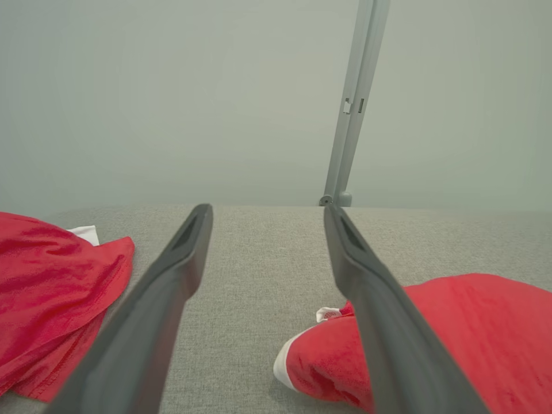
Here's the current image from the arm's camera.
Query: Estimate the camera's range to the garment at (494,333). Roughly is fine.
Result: 23 cm.
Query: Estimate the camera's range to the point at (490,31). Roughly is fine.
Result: 63 cm.
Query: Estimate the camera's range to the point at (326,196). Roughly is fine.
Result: 79 cm.
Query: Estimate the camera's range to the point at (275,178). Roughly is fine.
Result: 74 cm.
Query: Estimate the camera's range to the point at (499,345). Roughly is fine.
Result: 22 cm.
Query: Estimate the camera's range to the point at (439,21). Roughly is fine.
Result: 61 cm.
